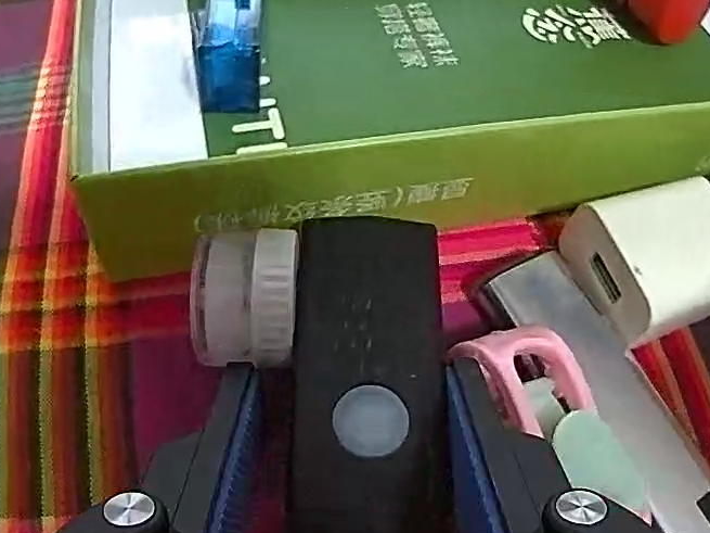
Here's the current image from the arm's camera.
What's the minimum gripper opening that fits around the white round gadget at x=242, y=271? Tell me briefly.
1.9 cm wide.

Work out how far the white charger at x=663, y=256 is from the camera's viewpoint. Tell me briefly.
Its depth is about 13.2 cm.

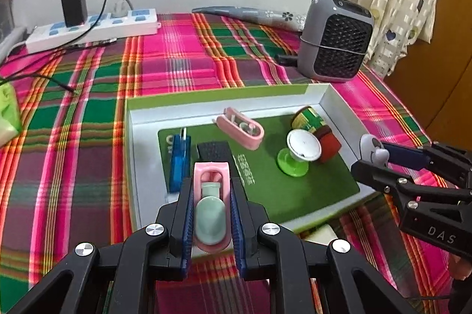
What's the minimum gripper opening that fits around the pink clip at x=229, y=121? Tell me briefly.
2.5 cm wide.

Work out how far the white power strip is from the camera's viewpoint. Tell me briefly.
Its depth is about 35.3 cm.

